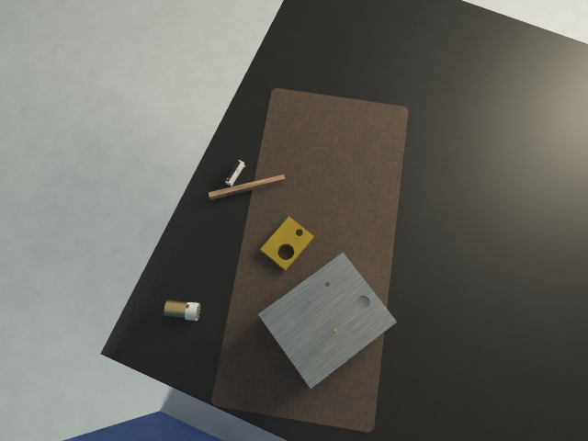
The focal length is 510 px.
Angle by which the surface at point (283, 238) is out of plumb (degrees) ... 90
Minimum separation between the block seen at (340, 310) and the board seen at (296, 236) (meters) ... 0.05
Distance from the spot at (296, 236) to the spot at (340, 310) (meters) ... 0.18
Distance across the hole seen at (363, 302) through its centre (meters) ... 0.02
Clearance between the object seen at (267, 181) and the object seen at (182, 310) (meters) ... 0.21
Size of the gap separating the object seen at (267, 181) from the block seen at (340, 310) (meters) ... 0.20
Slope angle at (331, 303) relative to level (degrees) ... 0
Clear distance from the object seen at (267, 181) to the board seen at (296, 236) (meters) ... 0.08
